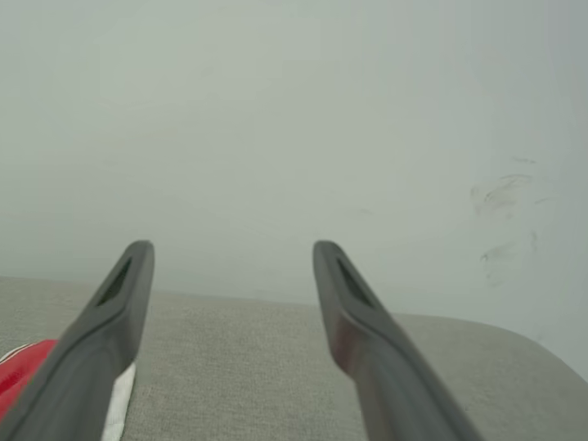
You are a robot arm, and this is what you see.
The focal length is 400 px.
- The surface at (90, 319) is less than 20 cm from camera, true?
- yes
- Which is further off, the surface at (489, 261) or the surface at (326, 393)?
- The surface at (489, 261) is further.
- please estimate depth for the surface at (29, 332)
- I'd say 33.9 cm.
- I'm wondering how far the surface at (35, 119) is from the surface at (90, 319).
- 62.8 cm
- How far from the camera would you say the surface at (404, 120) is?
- It's about 60.3 cm away.
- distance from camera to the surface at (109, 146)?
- 58.4 cm or so.
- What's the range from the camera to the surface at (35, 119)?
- That's 56.2 cm.
